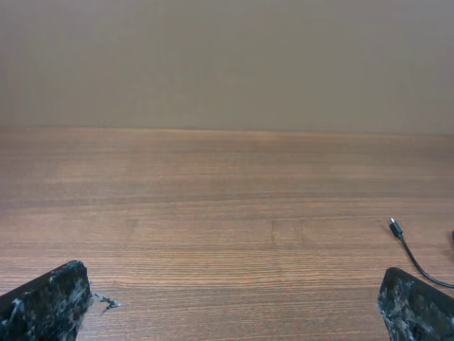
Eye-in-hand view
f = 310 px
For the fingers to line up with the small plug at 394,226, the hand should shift nineteen centimetres to the right.
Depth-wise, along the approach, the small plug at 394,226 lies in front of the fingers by twenty-four centimetres.
